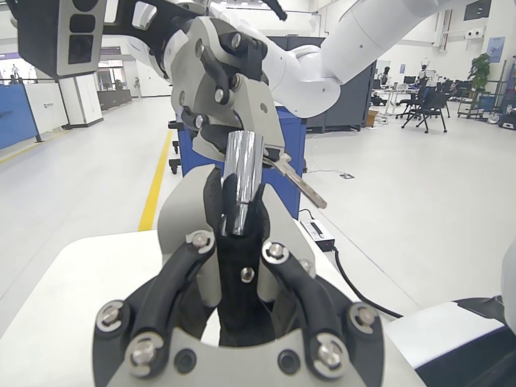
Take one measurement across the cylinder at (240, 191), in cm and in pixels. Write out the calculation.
Actual span ≈ 4.9 cm
Edges: (237, 235), (246, 131)
Span in the image = sqrt((246 - 237)^2 + (235 - 131)^2) = 104 px
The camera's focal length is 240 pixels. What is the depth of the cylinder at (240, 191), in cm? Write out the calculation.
Distance = focal length * actual span / span in the image = 240 * 4.9 / 104 = 11.3 cm
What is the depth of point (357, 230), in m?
1.725
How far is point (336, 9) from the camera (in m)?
6.276
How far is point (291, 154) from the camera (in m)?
1.240
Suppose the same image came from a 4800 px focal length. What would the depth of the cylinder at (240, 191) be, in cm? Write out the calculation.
Distance = focal length * actual span / span in the image = 4800 * 4.9 / 104 = 226.2 cm
